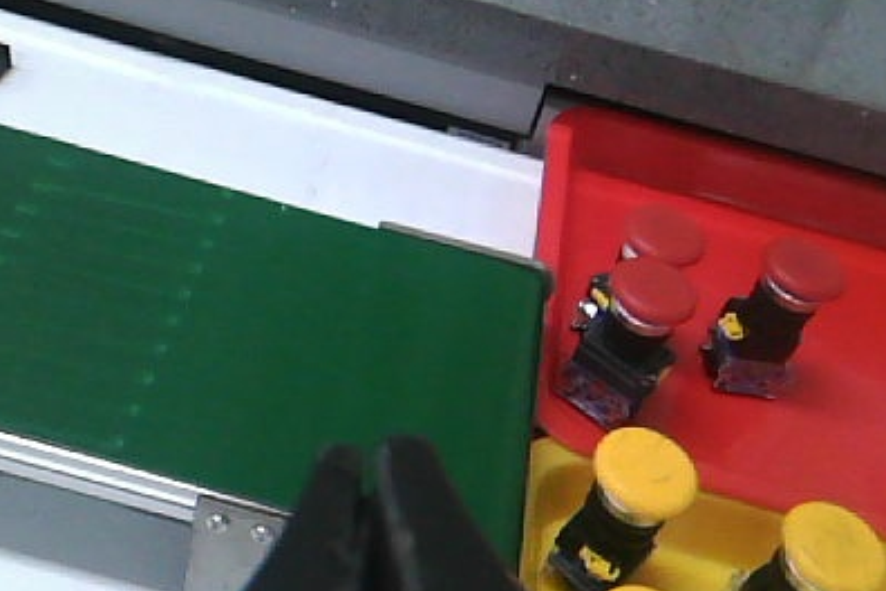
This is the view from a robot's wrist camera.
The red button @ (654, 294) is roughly 1.4 inches across.
